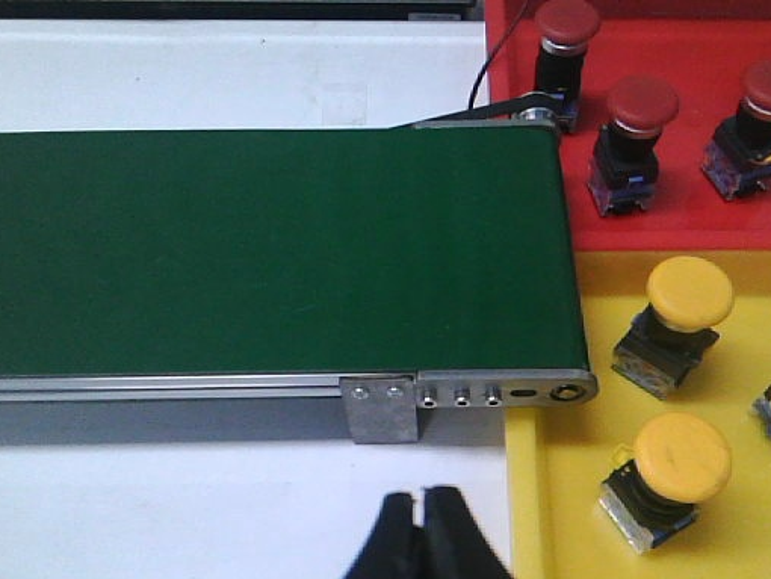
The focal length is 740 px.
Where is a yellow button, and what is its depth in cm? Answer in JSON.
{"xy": [682, 454], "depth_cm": 29.7}
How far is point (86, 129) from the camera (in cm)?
50.5
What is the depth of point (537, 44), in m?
0.536
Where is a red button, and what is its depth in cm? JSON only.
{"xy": [561, 29], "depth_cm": 43.1}
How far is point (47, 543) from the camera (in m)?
0.362
